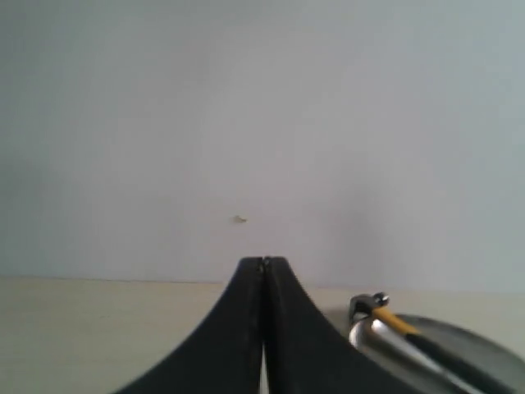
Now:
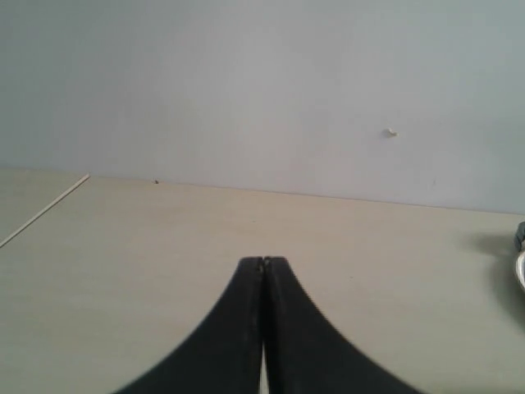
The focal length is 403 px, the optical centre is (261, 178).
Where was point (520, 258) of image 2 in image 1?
[353, 330]
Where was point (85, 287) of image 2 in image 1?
out of view
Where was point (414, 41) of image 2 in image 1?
[258, 140]
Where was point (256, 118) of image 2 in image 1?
[110, 205]
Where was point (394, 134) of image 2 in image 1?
[244, 220]
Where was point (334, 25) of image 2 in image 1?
[187, 122]
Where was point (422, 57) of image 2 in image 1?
[265, 154]
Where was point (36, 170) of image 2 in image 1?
out of view
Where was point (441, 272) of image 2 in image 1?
hidden
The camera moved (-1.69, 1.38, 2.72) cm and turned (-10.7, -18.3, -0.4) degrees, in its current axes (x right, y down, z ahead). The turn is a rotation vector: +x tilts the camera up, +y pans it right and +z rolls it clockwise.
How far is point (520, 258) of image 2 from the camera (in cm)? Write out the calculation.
In image 1: (353, 330)
Lens distortion: small
With the camera's turn undone = (353, 330) rotated by (10.7, 18.3, 0.4) degrees = (494, 264)
Parallax in x = 494 - 520 = -26 px
Pixels from centre = 494 - 261 = 233 px
Depth = (focal length · move right - pixels from centre · move ahead) / parallax = (403 · (-1.69) - 233 · 2.72) / (-26) = (-681.07 - 633.76) / (-26) = -1314.83 / (-26) = 50.6 cm
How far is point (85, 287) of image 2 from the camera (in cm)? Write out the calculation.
In image 1: out of view, so can't triangulate
Depth ≈ 45.6 cm
